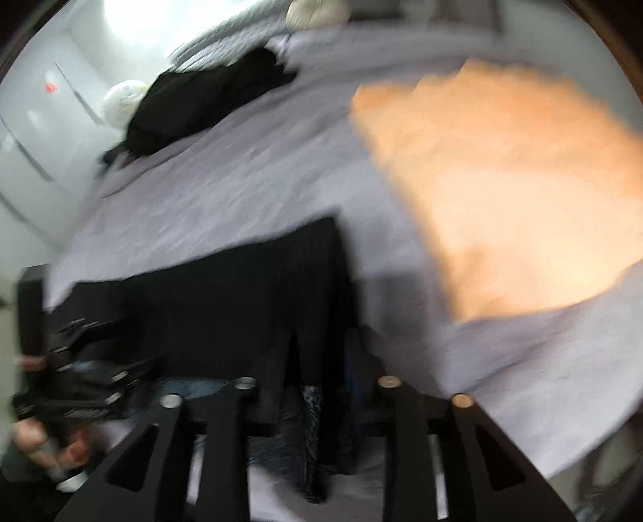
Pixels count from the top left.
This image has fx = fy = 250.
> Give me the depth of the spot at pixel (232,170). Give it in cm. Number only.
28.1
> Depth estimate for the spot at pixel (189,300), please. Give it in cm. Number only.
18.1
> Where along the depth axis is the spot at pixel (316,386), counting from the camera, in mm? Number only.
102
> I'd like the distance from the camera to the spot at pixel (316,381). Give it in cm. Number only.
10.3
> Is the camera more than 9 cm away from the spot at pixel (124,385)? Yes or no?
yes
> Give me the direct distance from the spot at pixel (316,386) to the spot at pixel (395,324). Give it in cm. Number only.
5.4
